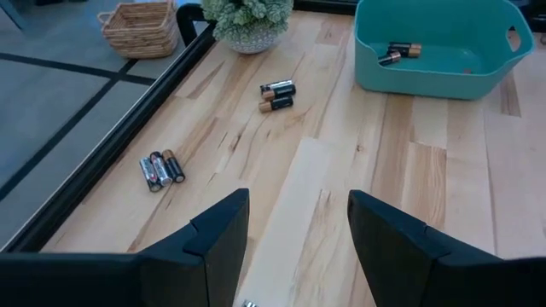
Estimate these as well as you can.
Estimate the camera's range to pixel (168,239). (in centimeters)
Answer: Estimated at 6.7 cm.
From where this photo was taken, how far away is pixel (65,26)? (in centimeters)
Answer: It's about 235.7 cm away.
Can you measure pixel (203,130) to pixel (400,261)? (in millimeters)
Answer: Estimated: 349 mm.
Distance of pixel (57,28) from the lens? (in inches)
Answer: Close to 92.8 in.
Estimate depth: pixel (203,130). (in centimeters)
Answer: 38.6 cm from the camera.
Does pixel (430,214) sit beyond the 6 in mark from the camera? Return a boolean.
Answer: True
